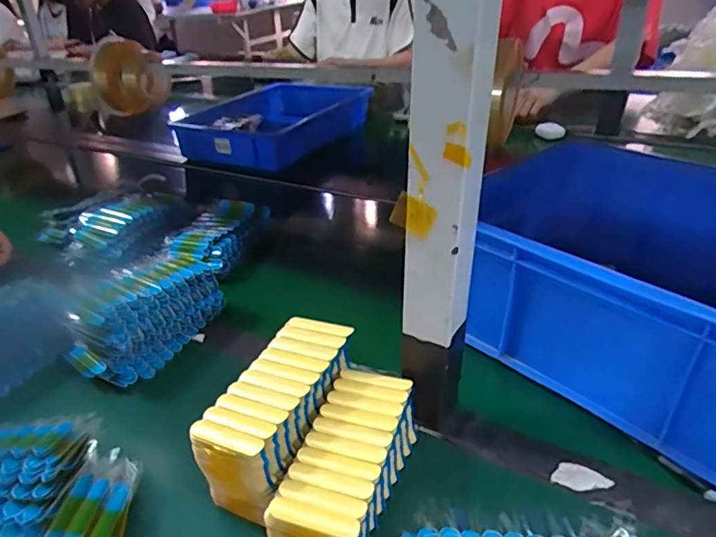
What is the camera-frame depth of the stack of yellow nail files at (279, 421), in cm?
45.1
